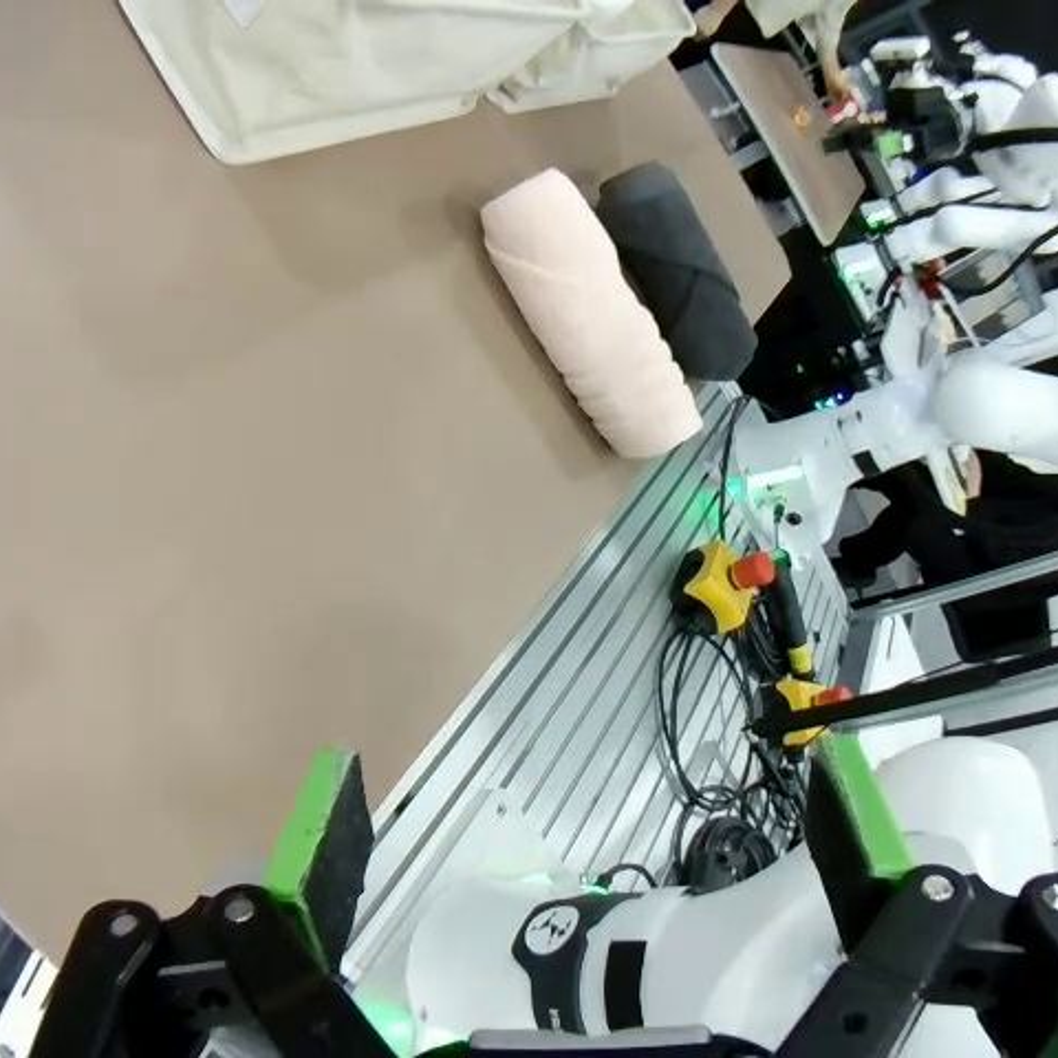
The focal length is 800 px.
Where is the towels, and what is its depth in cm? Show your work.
Location: (589, 309)
Opposite edges: (515, 188), (665, 450)
Apparent span = √((665 - 515)² + (450 - 188)²) = 302 px
Actual span ≈ 21.1 cm
Depth = focal length · actual span / apparent span = 800 · 21.1 / 302 = 55.9 cm
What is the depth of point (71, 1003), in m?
0.07
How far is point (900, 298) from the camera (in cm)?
224.0
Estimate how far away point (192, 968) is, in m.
0.09
